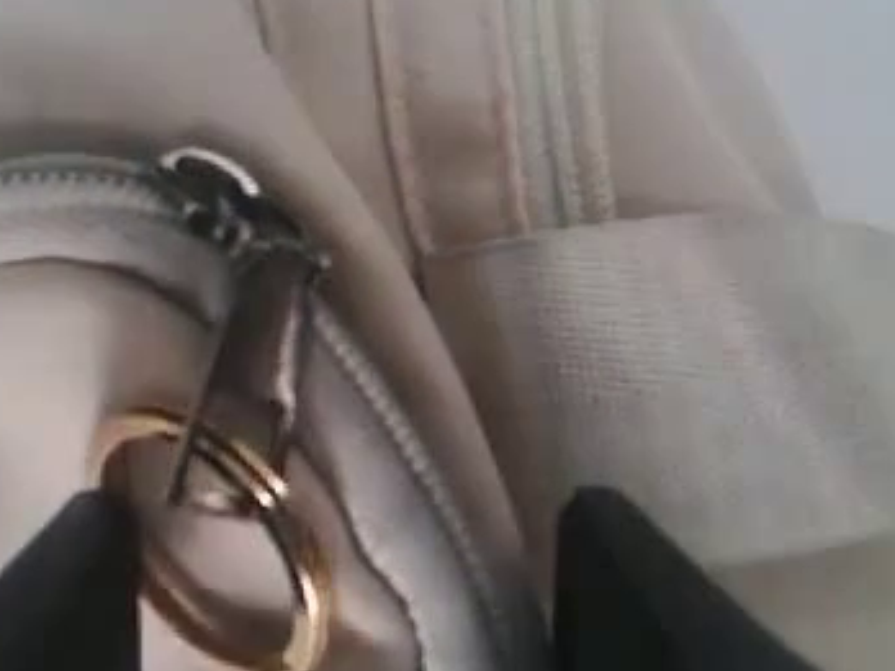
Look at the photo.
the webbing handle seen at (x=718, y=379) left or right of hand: right
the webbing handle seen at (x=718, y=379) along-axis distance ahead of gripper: 0.020 metres
